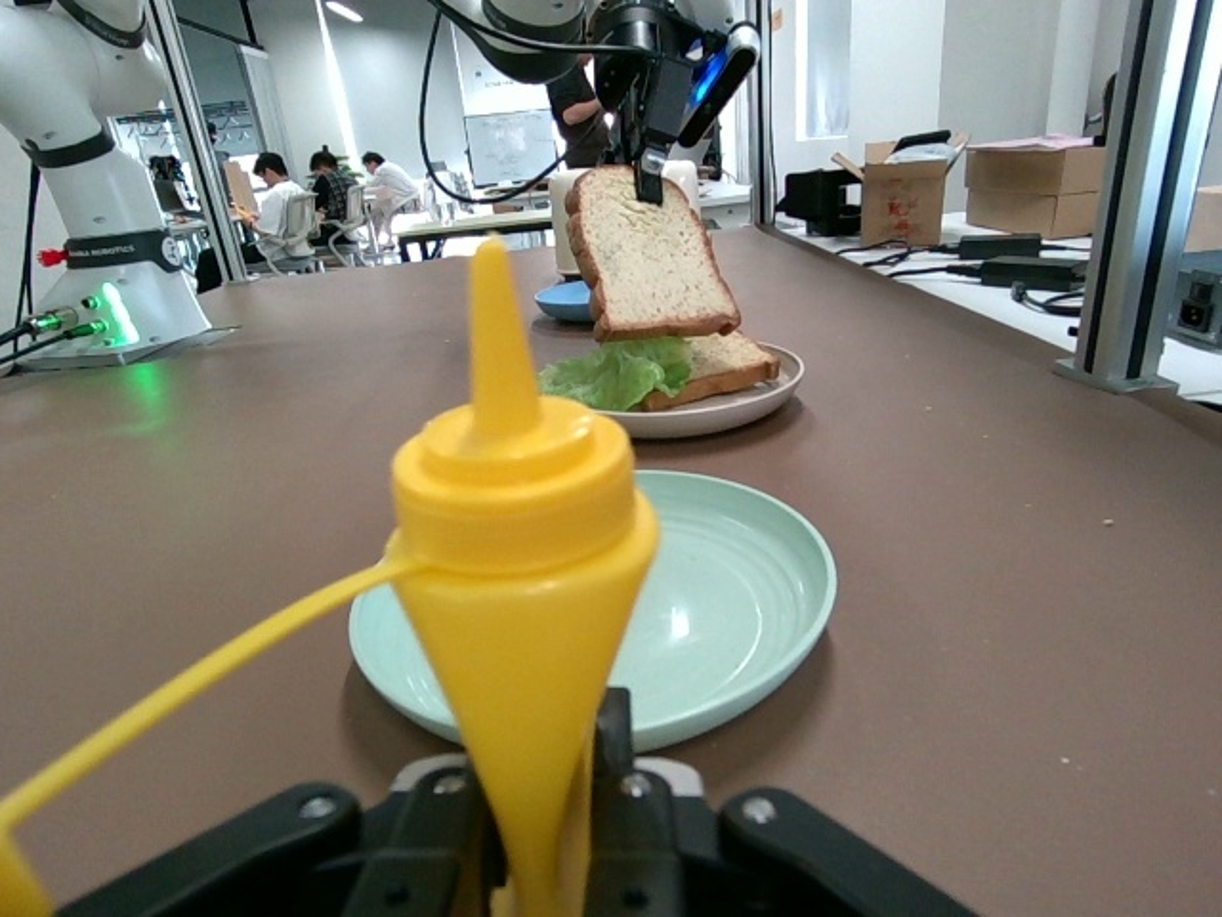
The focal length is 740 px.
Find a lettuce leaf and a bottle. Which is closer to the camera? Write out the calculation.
Lettuce leaf: at (617, 373), depth ≈ 53.5 cm
Bottle: at (524, 543), depth ≈ 10.5 cm
Compare the depths: 10.5 < 53.5
Closer to the camera: bottle
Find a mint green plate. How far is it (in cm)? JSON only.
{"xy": [739, 587], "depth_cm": 32.1}
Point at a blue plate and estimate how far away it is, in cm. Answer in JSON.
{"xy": [566, 300], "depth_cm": 88.6}
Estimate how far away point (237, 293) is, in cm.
144.2
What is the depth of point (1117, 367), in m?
0.514
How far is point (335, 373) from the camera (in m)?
0.769
